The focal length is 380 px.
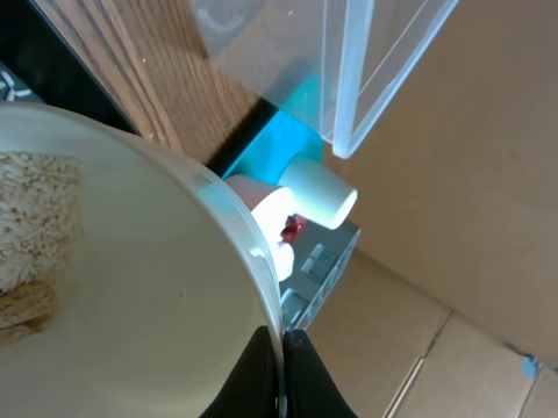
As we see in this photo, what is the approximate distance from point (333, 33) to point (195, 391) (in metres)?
0.13

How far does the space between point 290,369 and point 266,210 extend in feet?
0.78

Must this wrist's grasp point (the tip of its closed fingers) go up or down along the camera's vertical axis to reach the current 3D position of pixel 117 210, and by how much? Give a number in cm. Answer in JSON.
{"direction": "up", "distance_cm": 3.3}

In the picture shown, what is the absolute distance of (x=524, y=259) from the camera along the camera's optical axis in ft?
2.53

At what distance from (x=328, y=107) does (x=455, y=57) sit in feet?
1.40

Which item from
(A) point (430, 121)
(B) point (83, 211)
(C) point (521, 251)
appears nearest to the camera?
(B) point (83, 211)

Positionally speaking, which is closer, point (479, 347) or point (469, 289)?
point (469, 289)

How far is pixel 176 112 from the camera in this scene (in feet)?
0.73

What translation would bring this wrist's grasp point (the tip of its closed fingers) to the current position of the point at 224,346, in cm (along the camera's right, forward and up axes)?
(-1.7, 2.5, -1.0)

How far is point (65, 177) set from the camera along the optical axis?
0.376ft

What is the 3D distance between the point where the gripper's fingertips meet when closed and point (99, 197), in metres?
0.07

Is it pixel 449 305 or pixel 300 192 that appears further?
pixel 449 305

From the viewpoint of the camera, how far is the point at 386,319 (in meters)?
1.25

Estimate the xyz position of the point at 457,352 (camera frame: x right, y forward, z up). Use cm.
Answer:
(57.3, 120.2, -46.2)

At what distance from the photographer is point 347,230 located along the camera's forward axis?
68.6 centimetres

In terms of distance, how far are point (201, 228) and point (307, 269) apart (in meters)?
0.57

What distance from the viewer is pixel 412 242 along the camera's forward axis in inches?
40.23

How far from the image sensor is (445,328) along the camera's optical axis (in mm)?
1226

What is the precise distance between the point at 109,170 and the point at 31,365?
73mm

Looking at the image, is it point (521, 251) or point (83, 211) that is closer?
point (83, 211)

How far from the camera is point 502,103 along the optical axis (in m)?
0.52

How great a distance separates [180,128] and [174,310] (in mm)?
143

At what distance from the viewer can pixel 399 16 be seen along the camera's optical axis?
0.768 ft

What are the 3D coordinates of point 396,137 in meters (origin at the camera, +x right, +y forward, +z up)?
(0.222, 0.709, 0.134)

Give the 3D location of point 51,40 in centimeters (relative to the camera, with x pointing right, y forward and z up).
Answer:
(-6.2, 10.2, 4.6)

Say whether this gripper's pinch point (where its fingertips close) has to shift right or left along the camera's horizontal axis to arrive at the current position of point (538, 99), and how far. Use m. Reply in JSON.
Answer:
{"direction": "right", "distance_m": 0.332}

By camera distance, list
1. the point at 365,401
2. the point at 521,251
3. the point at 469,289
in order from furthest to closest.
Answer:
the point at 365,401, the point at 469,289, the point at 521,251
